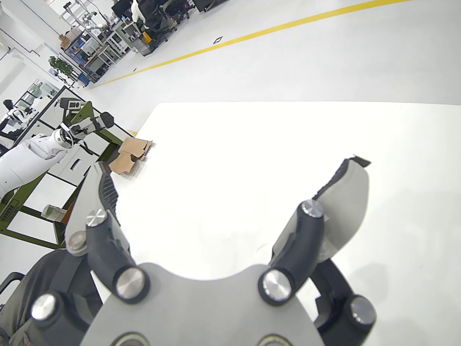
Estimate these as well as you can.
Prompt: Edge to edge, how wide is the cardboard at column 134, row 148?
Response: about 142 millimetres

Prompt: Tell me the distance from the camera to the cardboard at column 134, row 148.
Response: about 695 millimetres

